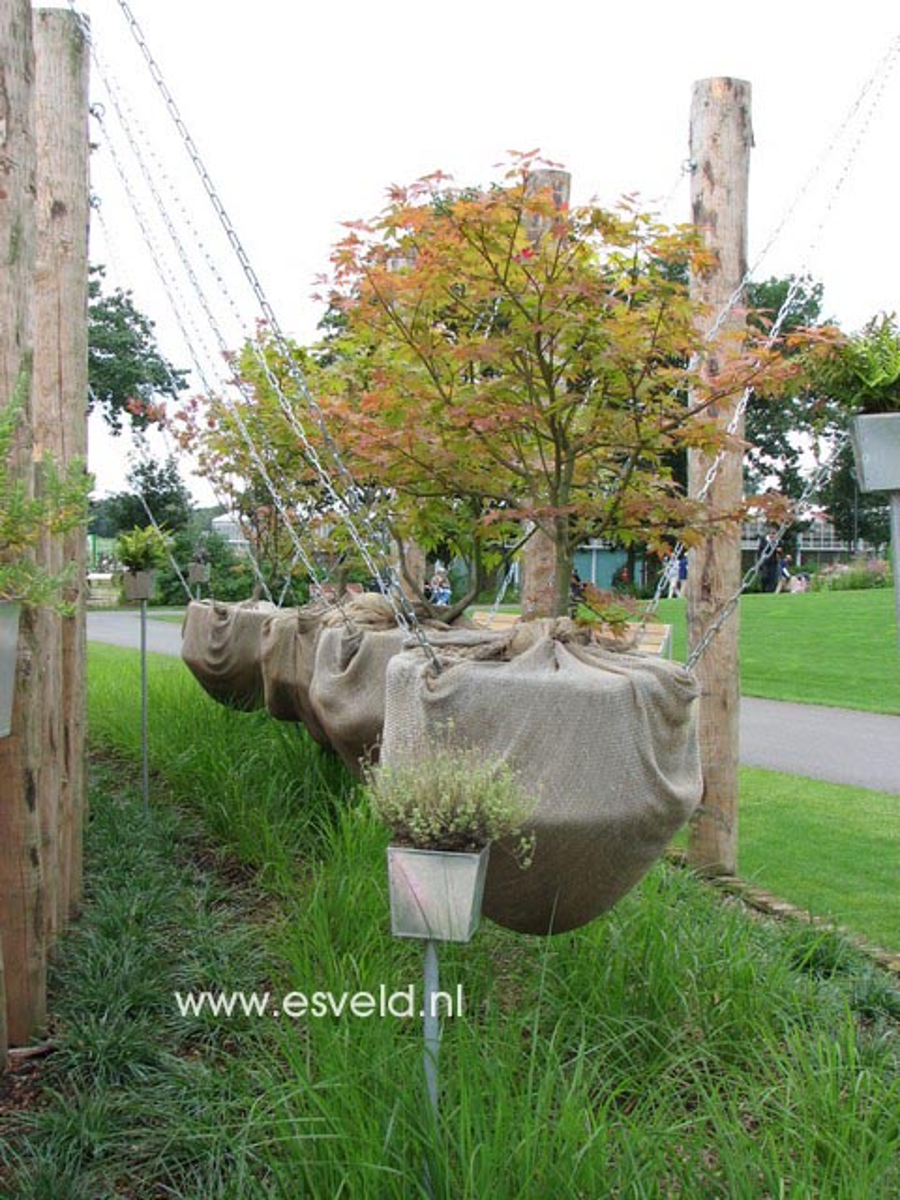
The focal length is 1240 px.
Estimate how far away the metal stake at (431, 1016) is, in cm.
211.1
